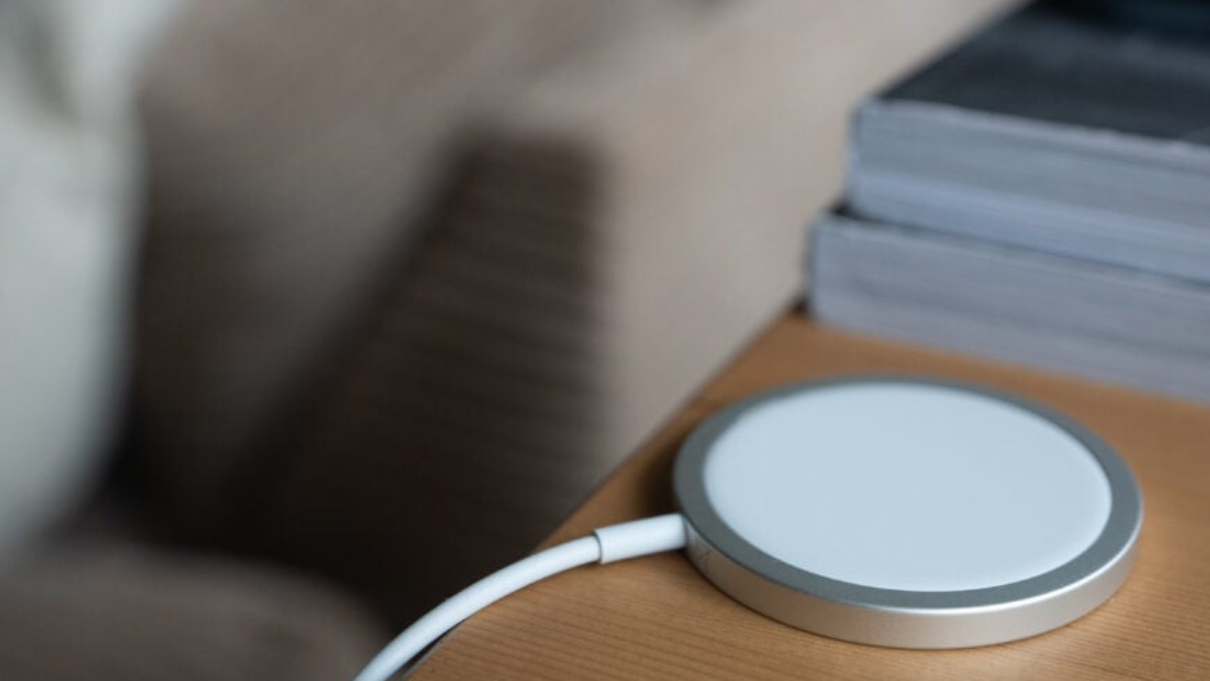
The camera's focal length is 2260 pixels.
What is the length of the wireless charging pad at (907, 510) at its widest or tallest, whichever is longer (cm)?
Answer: roughly 5.6 cm
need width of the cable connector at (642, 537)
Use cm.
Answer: roughly 0.4 cm
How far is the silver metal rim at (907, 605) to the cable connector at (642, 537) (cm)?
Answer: roughly 3.5 cm
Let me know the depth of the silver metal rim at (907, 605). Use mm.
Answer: roughly 257 mm
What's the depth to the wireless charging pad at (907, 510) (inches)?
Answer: roughly 10.8 in
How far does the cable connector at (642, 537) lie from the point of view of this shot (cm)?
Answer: roughly 27.1 cm
